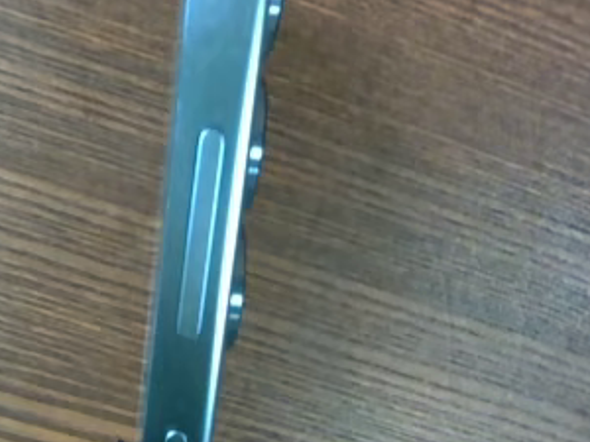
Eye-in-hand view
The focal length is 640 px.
[request] Compare pixel column 573, row 437 with pixel column 374, row 126: which one is closer to the camera?
[reply] pixel column 374, row 126
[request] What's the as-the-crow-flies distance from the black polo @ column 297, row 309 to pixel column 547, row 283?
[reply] no black polo in view
[request] Can you see a phone? True or false?
[reply] true
[request] Is pixel column 372, row 175 farther from the camera than pixel column 207, row 124? True or false?
[reply] true
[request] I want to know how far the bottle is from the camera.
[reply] can't see any bottle
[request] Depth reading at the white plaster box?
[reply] not in frame
